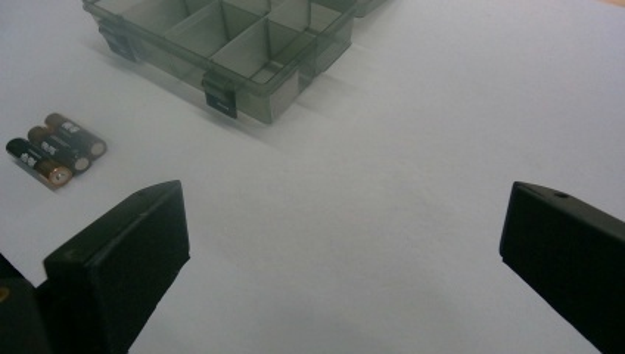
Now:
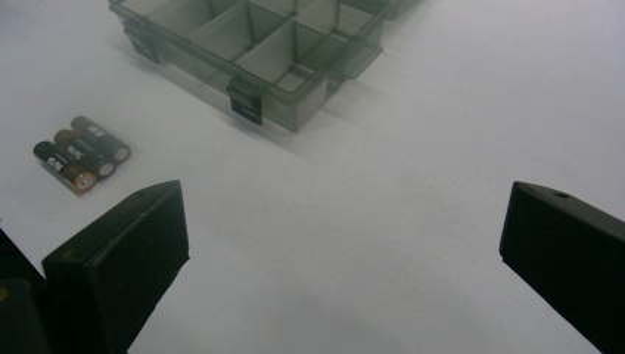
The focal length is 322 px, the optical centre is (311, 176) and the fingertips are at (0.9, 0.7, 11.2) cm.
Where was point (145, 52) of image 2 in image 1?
[120, 51]
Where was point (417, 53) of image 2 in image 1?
[386, 49]
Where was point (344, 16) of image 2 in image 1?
[315, 16]
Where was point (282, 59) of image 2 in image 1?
[256, 56]
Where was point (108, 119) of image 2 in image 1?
[83, 115]
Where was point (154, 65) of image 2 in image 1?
[129, 64]
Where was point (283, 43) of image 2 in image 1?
[256, 40]
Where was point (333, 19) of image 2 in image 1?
[306, 19]
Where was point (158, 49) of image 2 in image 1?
[133, 47]
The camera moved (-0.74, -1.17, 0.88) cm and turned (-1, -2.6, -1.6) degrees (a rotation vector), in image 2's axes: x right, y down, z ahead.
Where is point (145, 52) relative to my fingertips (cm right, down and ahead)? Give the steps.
Same point in image 1: (120, 51)
Lens distortion: small
Corrected for the turn = (120, 51) rotated by (1, 2.6, 1.6) degrees = (142, 43)
Disparity in y = 43 - 52 = -9 px, too small to triangulate
Estimated depth ≈ 26.9 cm
Right of the camera ≈ -14.1 cm
Down from the camera ≈ -10.5 cm
Offset = (right, down, depth) - fingertips = (-14.1, -10.5, 26.9) - (0.9, 0.7, 11.2) = (-15.0, -11.2, 15.7) cm
Is that point where the fingertips would close? no
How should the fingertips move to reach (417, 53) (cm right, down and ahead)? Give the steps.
Same point in image 1: (386, 49)
Lens distortion: small
Corrected for the turn = (386, 49) rotated by (1, 2.6, 1.6) degrees = (406, 43)
Disparity in x = 406 - 417 = -11 px
Pixels from centre = 406 - 311 = 95 px
Depth = (focal length * move right - pixels from centre * move ahead) / disparity = (322 * (-0.74) - 95 * 0.88) / (-11) = (-238.28 - 83.6) / (-11) = -321.88 / (-11) = 29.3 cm
Right of the camera = (x - centre x) * depth / focal length = (417 - 311) * 29.3 / 322 = 9.6 cm
Down from the camera = (y - centre y) * depth / focal length = (53 - 176) * 29.3 / 322 = -11.2 cm
Offset = (right, down, depth) - fingertips = (9.6, -11.2, 29.3) - (0.9, 0.7, 11.2) = (8.7, -11.9, 18.1) cm
Is that point where the fingertips would close? no
